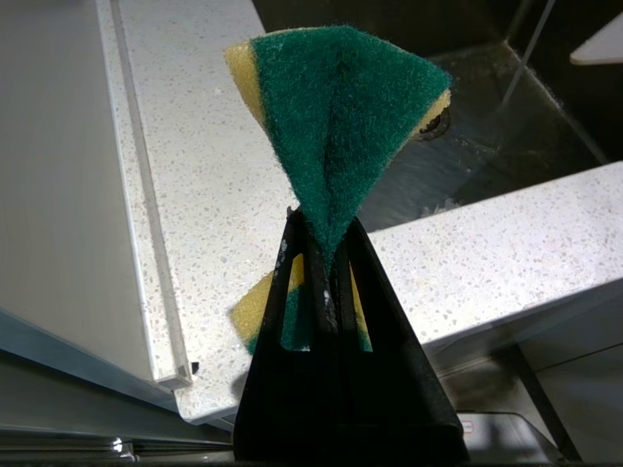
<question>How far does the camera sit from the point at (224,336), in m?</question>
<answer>0.319 m.</answer>
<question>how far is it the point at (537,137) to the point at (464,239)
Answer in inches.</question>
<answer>Close to 18.6 in.</answer>
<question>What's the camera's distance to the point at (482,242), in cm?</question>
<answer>36.0 cm, roughly.</answer>
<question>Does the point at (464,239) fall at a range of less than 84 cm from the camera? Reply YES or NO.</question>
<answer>YES</answer>
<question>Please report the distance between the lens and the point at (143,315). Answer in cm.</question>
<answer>Around 30.1 cm.</answer>
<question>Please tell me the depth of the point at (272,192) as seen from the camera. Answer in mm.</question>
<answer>380 mm, roughly.</answer>
